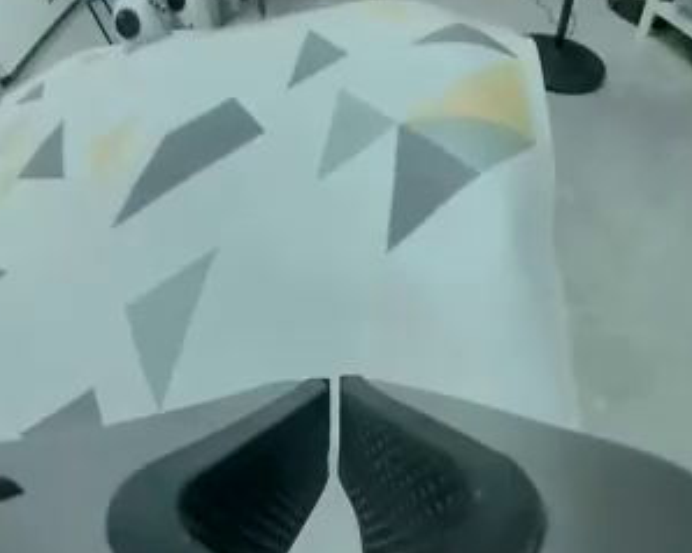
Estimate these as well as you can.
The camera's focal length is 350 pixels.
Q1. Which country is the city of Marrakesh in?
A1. Morocco

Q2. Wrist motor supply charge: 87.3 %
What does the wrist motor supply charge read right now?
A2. The wrist motor supply charge reads 87.3 %.

Q3. Looking at this photo, what's the depth of the tablecloth at 214,221?
A3. Roughly 19.4 centimetres.

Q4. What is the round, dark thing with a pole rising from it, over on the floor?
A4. It looks like the base of a stand.

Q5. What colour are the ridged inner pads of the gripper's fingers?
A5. Black

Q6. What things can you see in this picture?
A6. I can see a patterned cloth over a flat surface, a pair of gripper fingers, a round dark base with a pole, part of a white piece of furniture, and some white and black equipment at the back.

Q7. Based on this photo, what's the distance between the point at 119,15 and the tablecloth at 214,221?
A7. Roughly 212.8 centimetres.

